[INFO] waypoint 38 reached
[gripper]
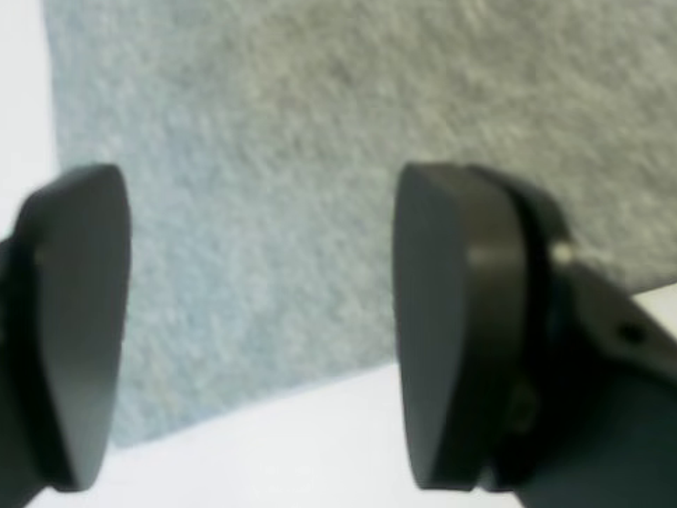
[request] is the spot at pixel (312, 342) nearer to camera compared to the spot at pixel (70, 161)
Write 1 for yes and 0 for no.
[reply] 1
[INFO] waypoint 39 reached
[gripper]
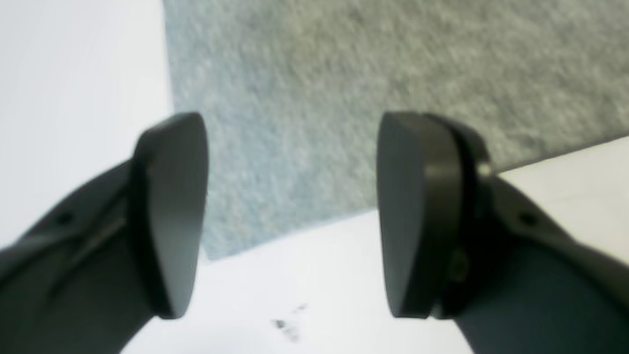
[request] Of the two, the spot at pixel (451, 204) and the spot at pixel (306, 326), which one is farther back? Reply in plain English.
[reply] That would be the spot at pixel (306, 326).
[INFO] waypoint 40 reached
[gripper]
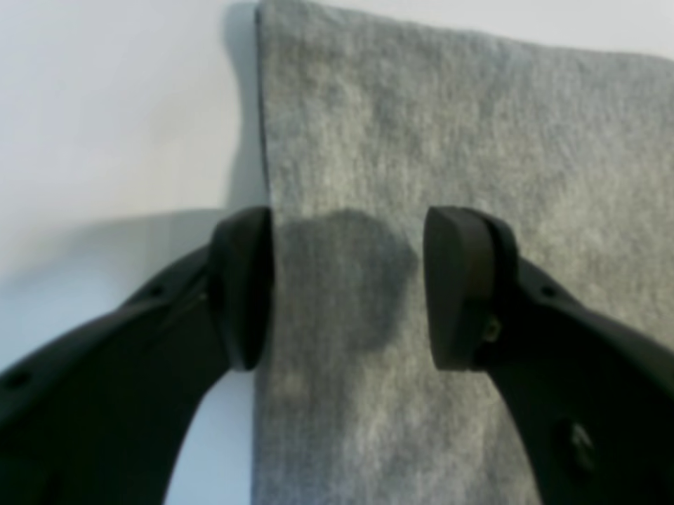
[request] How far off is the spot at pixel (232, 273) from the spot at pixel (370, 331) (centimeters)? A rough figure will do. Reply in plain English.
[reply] I'd say 6 cm.
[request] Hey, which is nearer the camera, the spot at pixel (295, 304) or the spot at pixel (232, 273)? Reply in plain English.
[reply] It looks like the spot at pixel (232, 273) is nearer.
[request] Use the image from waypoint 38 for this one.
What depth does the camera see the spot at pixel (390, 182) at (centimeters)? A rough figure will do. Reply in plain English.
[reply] Looks like 23 cm.
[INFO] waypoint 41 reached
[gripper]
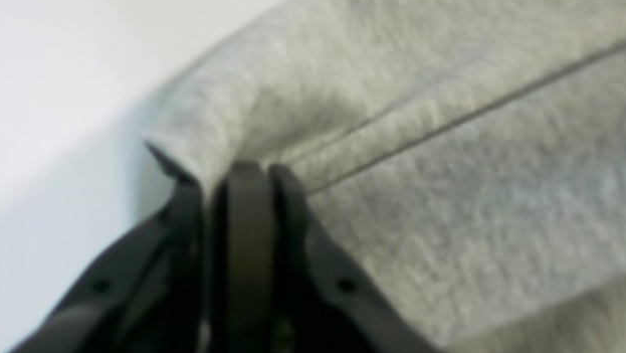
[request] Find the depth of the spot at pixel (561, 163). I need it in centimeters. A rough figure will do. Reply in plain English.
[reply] The camera is 15 cm from the spot at pixel (561, 163).
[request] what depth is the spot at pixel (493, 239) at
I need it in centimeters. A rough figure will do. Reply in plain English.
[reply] That's 15 cm.
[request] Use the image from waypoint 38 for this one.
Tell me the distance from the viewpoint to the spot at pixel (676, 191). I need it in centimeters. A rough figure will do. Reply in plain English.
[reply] The camera is 20 cm from the spot at pixel (676, 191).
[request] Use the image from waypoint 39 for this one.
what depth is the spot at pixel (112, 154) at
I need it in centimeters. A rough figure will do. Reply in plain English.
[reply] Around 26 cm.
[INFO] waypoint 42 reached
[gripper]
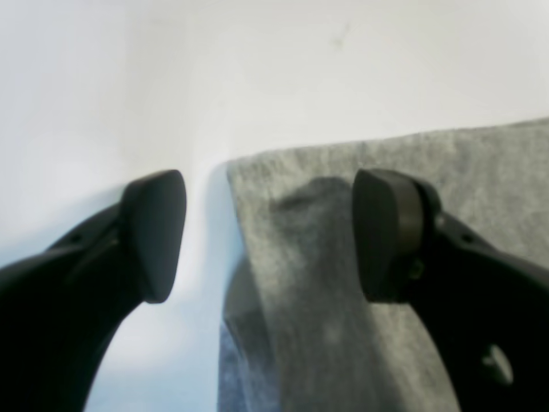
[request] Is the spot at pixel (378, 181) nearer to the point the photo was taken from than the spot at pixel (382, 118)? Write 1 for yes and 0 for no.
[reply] 1
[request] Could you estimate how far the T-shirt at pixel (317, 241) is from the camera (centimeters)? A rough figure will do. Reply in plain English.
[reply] That's 12 cm.
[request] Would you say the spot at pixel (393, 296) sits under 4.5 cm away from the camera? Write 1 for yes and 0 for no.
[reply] 0
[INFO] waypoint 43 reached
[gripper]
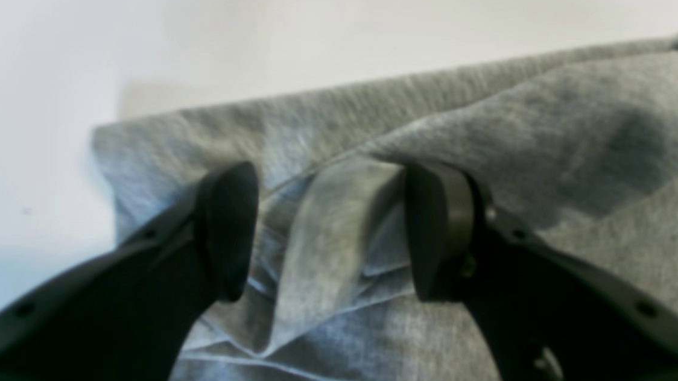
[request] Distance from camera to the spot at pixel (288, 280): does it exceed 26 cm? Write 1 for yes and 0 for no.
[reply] 0
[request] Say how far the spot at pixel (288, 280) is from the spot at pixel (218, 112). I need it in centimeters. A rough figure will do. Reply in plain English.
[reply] About 6 cm apart.
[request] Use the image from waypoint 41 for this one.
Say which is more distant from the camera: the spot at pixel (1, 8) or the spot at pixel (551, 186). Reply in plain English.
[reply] I'd go with the spot at pixel (1, 8).
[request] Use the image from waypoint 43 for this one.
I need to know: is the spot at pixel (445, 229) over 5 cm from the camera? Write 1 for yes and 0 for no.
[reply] 1
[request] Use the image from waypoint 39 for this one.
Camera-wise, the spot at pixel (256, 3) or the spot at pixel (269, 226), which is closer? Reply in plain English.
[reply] I'd say the spot at pixel (269, 226).
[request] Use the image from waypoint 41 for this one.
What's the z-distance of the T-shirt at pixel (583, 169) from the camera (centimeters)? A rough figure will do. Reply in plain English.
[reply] The T-shirt at pixel (583, 169) sits about 15 cm away.
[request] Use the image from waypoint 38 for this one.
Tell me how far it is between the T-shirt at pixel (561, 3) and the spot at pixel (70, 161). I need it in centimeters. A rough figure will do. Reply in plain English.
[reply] I get 17 cm.
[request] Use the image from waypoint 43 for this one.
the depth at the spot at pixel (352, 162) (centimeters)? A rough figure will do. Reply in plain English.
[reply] Around 11 cm.
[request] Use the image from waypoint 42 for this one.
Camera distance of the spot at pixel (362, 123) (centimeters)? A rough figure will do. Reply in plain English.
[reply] It's about 12 cm away.
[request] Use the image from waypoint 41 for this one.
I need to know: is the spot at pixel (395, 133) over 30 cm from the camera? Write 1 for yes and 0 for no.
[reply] 0
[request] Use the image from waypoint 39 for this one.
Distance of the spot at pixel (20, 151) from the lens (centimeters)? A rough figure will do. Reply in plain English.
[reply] 29 cm.
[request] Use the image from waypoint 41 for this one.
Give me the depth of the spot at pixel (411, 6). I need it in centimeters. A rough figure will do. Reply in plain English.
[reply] I'd estimate 16 cm.
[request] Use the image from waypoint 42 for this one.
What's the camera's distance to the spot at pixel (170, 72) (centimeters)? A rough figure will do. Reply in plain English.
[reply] 14 cm from the camera.
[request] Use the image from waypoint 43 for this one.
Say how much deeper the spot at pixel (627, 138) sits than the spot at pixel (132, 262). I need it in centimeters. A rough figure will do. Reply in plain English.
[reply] It's 4 cm deeper.
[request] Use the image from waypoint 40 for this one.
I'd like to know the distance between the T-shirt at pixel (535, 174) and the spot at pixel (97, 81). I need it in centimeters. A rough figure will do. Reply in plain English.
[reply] Somewhere around 16 cm.
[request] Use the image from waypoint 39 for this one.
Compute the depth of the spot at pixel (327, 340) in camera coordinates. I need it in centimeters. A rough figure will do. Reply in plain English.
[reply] It's 20 cm away.
